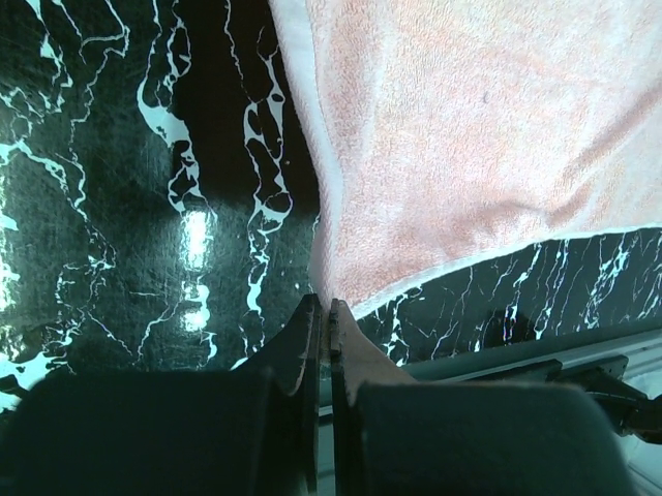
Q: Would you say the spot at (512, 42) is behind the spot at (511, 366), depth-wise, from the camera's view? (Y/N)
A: N
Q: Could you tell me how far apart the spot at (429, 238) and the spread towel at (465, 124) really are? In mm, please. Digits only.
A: 82
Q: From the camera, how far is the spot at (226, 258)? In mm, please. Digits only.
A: 246
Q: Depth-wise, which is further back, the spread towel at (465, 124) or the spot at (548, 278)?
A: spot at (548, 278)
